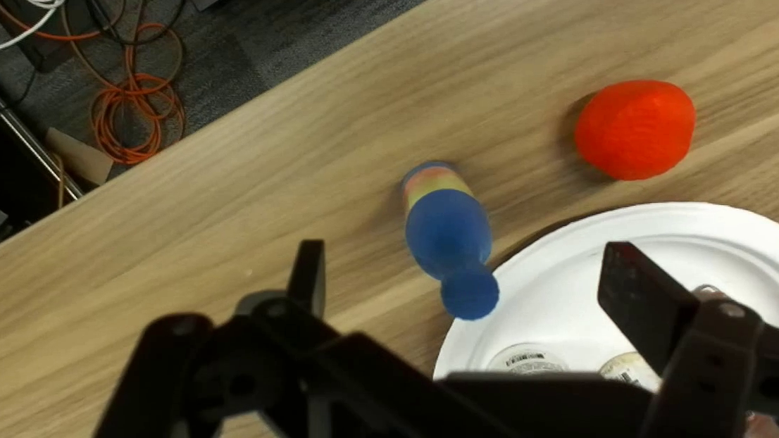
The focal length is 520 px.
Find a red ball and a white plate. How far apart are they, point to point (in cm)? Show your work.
Red ball: pixel (638, 116), depth ≈ 20.3 cm
White plate: pixel (720, 246), depth ≈ 24.8 cm
Gap in the image plane ≈ 8.5 cm
Depth gap = 24.8 - 20.3 = 4.5 cm
Total distance = √(gap in the image plane² + depth gap²) = √(8.5² + 4.5²) = 9.6 cm
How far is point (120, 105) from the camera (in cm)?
133.1
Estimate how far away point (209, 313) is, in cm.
27.9
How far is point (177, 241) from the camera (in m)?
0.268
